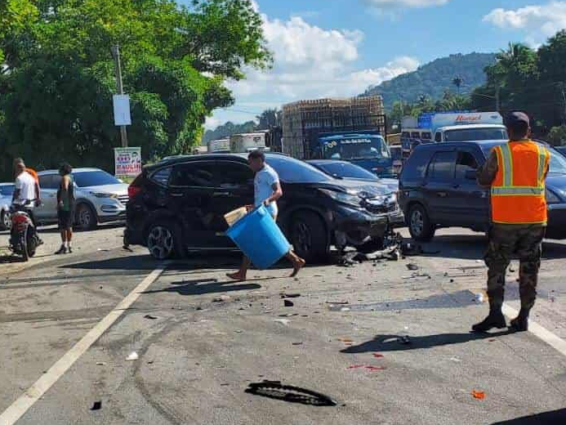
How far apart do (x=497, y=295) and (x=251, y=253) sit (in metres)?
4.61

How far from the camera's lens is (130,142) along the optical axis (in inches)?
1562

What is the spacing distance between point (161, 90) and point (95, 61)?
3.33 metres

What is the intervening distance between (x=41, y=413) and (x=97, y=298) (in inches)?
230

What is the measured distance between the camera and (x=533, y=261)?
28.2 feet

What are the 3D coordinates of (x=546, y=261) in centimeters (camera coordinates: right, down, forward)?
(384, 70, 1371)

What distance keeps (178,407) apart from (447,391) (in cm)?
190

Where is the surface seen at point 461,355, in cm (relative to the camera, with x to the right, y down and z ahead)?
(147, 117, 776)

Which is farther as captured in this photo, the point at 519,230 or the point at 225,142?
the point at 225,142

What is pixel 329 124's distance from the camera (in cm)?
3773

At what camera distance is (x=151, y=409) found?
21.2ft

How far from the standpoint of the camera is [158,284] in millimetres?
13207

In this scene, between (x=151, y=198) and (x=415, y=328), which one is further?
(x=151, y=198)

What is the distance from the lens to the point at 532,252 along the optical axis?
8.54 meters

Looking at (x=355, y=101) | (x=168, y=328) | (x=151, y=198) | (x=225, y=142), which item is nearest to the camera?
(x=168, y=328)

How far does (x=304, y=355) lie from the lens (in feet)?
26.3

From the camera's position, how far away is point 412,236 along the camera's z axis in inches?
699

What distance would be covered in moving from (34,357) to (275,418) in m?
3.35

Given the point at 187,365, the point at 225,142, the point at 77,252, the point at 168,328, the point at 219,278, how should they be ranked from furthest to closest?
1. the point at 225,142
2. the point at 77,252
3. the point at 219,278
4. the point at 168,328
5. the point at 187,365

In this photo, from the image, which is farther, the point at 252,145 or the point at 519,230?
the point at 252,145

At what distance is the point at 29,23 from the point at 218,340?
5548 millimetres

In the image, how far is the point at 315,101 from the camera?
38845mm

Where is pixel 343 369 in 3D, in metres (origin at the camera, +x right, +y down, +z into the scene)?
(0.48, 1.24, 7.47)
